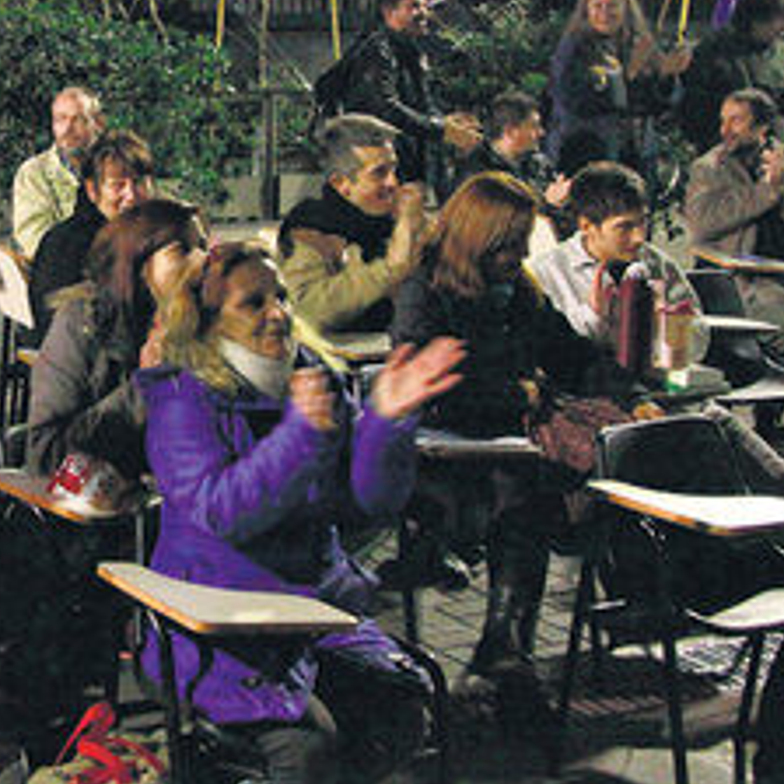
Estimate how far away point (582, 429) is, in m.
5.508
